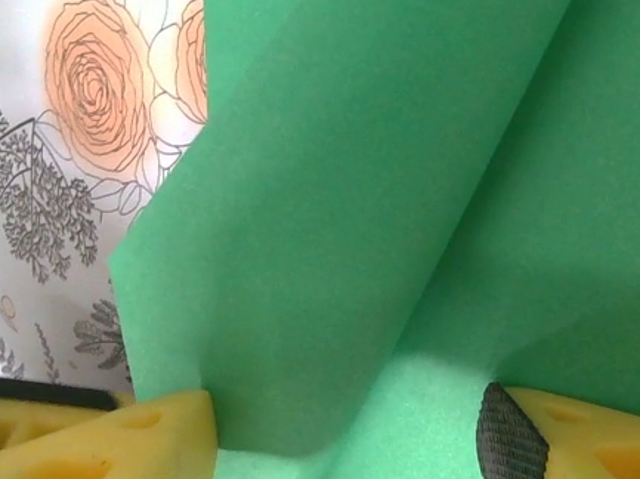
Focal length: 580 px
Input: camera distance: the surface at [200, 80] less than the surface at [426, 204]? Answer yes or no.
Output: No.
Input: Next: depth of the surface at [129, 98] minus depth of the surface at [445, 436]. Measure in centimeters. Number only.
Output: 2.8
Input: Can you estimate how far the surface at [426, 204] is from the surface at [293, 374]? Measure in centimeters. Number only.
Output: 3.4
